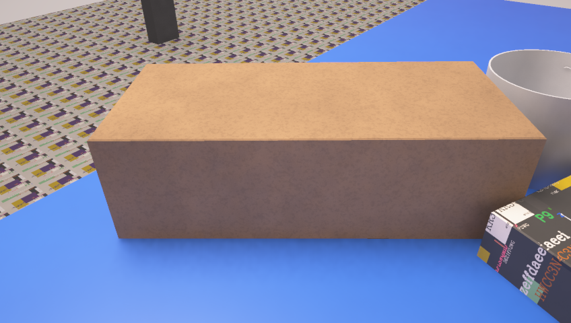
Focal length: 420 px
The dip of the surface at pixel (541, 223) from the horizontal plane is 0 deg.
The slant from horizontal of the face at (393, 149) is 90 deg.
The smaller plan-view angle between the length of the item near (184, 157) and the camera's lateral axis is 1 deg.
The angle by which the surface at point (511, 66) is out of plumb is 3 deg.
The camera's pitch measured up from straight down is 56 deg.
